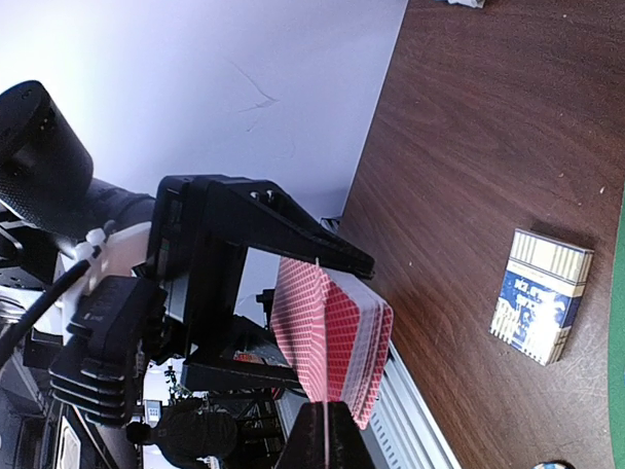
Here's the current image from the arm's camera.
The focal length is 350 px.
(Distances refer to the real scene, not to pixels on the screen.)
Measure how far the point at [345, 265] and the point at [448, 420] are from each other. 279 mm.
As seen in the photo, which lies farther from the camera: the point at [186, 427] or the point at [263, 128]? The point at [186, 427].
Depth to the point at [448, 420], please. 317 mm.
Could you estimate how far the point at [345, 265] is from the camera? 152 mm.
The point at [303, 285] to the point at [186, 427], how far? 2780 mm.
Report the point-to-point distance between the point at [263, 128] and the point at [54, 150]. 434 mm.
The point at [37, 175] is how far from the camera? 128 mm.
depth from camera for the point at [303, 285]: 165 mm.
